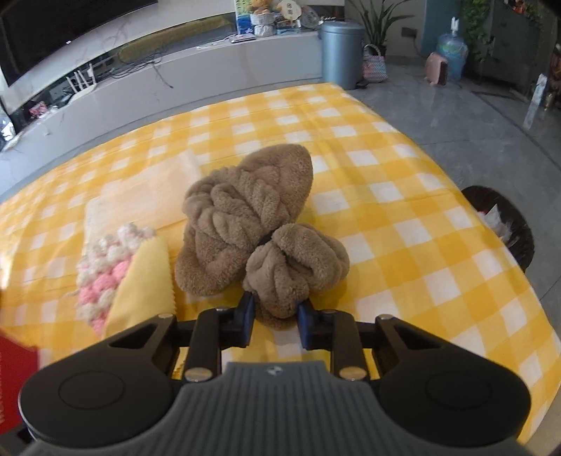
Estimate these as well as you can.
Am I right that the point at (218, 32) is closer to the camera than the point at (175, 233), or not?
A. Yes B. No
B
Is it the point at (410, 203) or the point at (92, 294) that's closer to the camera?
A. the point at (410, 203) B. the point at (92, 294)
B
Distance of the point at (344, 182) from the lens?
A. 25 centimetres B. 16 centimetres C. 10 centimetres
A
Is the point at (86, 228) located more distant from the camera compared to the point at (337, 117)?
A. No B. Yes
A
